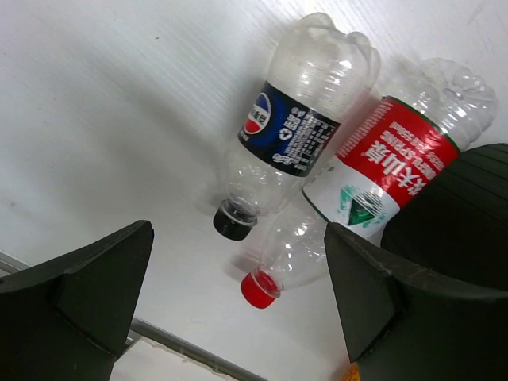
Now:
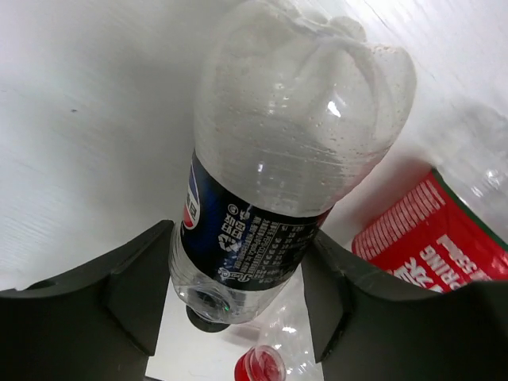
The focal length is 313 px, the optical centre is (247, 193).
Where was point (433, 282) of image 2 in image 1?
[390, 151]
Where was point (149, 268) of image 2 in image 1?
on the gripper
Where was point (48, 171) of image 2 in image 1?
[125, 86]
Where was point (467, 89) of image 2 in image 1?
[400, 49]
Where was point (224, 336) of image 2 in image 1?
[227, 269]
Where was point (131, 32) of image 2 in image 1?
out of view
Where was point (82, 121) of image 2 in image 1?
[161, 48]
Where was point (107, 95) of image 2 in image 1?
[183, 31]
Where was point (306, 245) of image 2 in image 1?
on the gripper
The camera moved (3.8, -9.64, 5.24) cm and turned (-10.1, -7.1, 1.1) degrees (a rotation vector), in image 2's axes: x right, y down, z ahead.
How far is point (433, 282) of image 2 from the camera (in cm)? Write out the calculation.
Same point in image 1: (390, 151)
Lens distortion: small
Corrected for the turn = (390, 151) rotated by (10.1, 7.1, -1.1) degrees = (446, 84)
Parallax in y = 84 - 282 = -198 px
Pixels from centre = 84 - 193 = -109 px
Depth = (focal length * move down - pixels from centre * move ahead) / parallax = (313 * (-9.64) - (-109) * 5.24) / (-198) = (-3017.32 - (-571.16)) / (-198) = -2446.16 / (-198) = 12.4 cm
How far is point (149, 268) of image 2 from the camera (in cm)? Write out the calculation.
Same point in image 1: it moves with the camera, so can't triangulate
Depth by eye ≈ 10.8 cm
